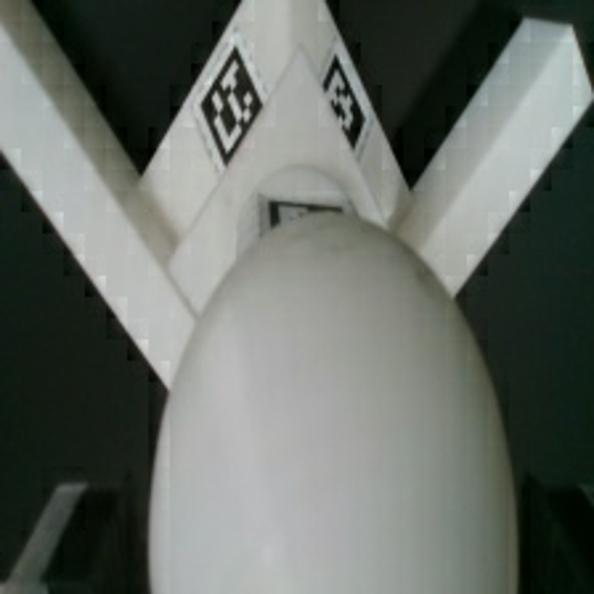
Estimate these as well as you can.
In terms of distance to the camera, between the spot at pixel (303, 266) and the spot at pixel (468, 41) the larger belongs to the spot at pixel (468, 41).
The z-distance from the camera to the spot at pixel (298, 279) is 2.4 inches.
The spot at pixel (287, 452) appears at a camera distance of 2.0 inches.
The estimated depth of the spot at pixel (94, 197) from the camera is 6.0 inches.
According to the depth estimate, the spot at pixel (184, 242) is 4.9 inches from the camera.
